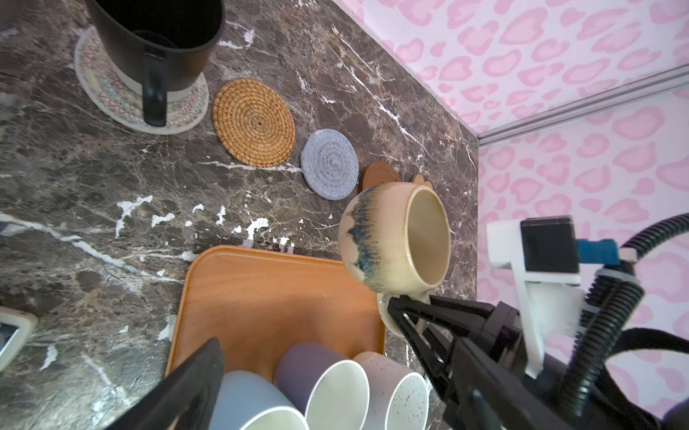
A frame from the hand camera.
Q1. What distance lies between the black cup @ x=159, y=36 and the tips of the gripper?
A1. I estimate 0.322 meters.

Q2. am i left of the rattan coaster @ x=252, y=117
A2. no

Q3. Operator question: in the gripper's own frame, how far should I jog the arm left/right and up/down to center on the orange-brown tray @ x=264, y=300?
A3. To line the gripper up with the orange-brown tray @ x=264, y=300 in its own frame, it should move 0.085 meters to the left and 0.135 meters down.

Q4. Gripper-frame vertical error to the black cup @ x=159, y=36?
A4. The up/down offset of the black cup @ x=159, y=36 from the tool axis, in gripper coordinates, is 0.130 meters up.

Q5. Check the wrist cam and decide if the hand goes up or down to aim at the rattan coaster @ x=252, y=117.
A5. Head up to aim at the rattan coaster @ x=252, y=117.

